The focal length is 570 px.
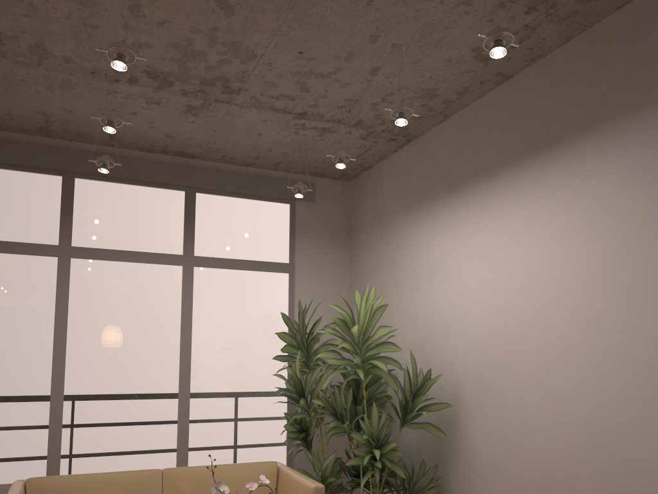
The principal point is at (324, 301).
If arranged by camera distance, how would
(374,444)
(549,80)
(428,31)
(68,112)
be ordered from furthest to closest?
(68,112) → (374,444) → (549,80) → (428,31)

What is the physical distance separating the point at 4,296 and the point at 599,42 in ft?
14.8

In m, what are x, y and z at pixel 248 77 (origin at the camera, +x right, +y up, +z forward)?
(-0.50, 1.47, 3.71)

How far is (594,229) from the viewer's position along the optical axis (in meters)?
3.04

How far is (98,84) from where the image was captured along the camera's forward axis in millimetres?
3825

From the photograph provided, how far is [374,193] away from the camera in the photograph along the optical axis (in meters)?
5.36

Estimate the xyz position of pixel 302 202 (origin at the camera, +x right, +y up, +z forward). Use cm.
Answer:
(-22, 99, 565)

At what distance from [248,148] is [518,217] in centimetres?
248

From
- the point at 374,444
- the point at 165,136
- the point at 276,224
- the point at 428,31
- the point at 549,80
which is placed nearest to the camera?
the point at 428,31

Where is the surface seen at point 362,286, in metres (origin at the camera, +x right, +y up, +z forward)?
(0.37, 0.15, 5.50)

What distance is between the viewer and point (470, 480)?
12.8 ft

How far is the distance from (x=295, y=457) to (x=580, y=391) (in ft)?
8.63

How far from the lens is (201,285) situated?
517cm

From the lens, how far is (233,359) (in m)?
5.22

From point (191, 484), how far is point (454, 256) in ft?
8.00

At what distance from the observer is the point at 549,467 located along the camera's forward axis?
10.7ft

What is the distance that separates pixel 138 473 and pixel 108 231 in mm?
2198

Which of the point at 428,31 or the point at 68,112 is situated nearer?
the point at 428,31

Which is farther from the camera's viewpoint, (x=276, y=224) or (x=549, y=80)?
(x=276, y=224)

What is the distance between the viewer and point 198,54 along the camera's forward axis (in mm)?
3441

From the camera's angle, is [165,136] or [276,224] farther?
[276,224]

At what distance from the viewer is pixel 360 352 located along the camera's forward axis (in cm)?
401

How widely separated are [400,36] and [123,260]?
2973 mm
